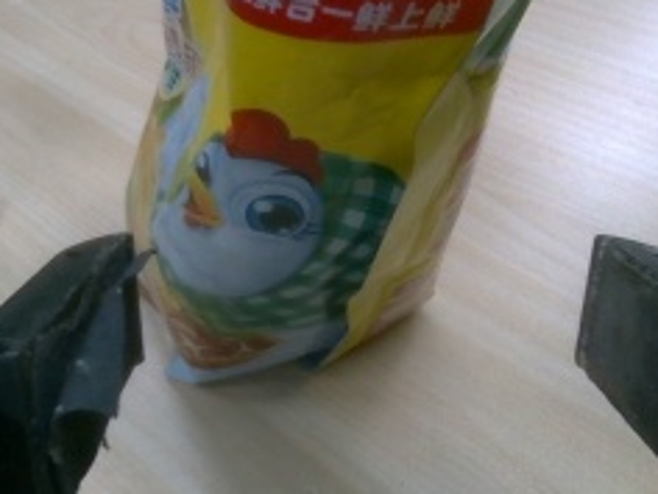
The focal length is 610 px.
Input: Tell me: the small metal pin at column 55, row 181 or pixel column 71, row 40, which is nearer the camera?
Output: no small metal pin in view
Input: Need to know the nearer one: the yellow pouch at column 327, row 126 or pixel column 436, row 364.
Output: the yellow pouch at column 327, row 126
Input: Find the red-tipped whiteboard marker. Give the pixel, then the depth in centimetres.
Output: not in view
